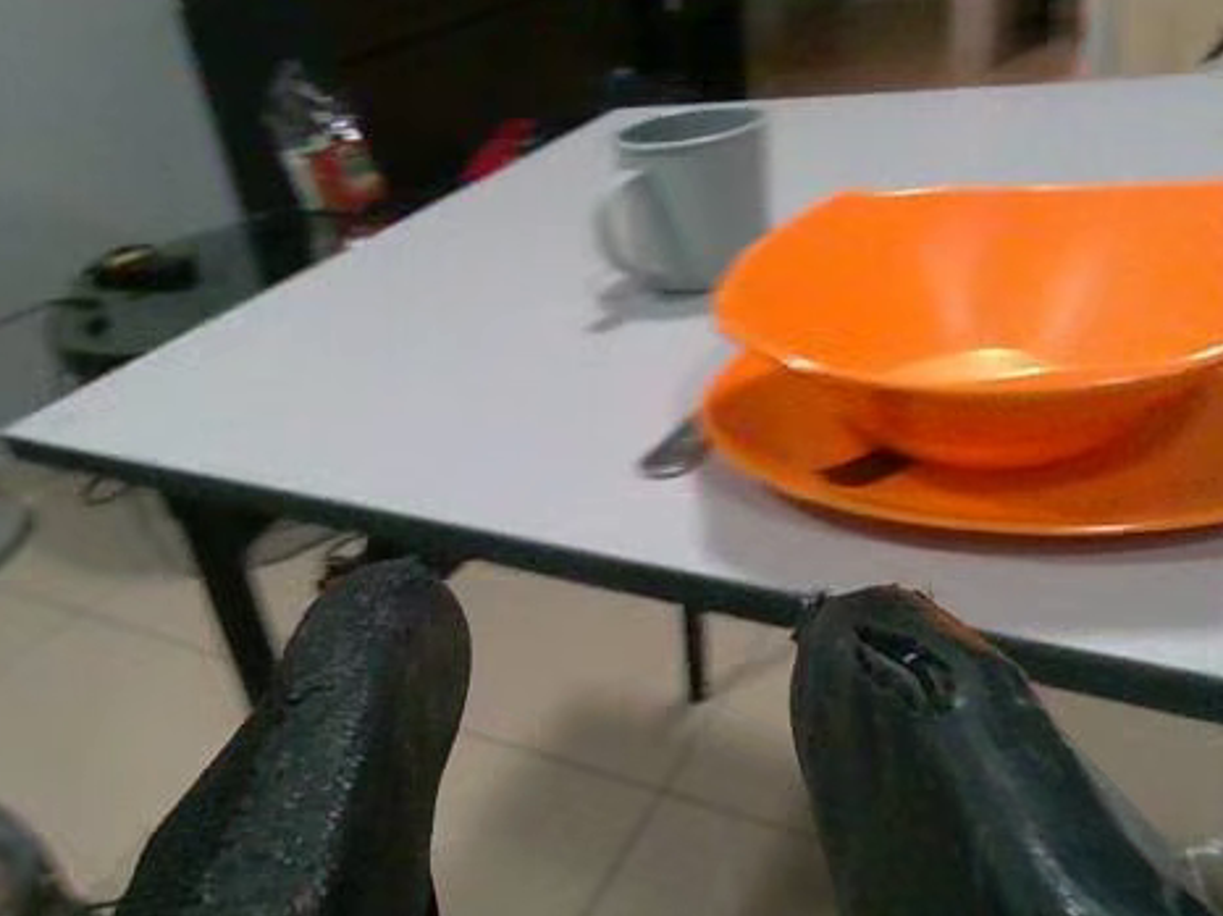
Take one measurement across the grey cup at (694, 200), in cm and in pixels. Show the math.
Actual size ~ 8.6 cm
Opposite edges: (602, 200), (765, 200)
Size in the image = 765 - 602 = 163 px
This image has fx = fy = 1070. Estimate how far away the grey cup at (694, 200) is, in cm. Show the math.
Depth = focal length * actual size / size in the image = 1070 * 8.6 / 163 = 56.5 cm
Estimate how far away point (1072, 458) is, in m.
0.358
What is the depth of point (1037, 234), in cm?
41.9
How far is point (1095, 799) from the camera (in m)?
0.064
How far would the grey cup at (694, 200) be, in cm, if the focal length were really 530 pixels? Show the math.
Depth = focal length * actual size / size in the image = 530 * 8.6 / 163 = 28.0 cm
